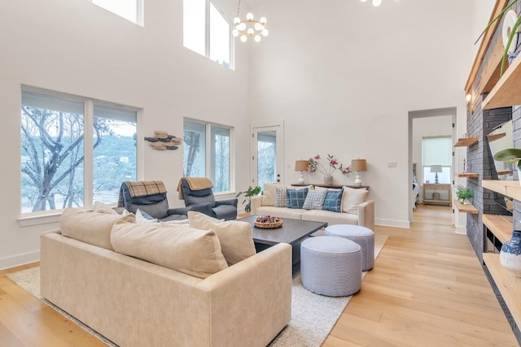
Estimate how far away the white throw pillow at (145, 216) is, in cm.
218.6
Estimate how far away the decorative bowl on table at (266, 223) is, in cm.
321.7
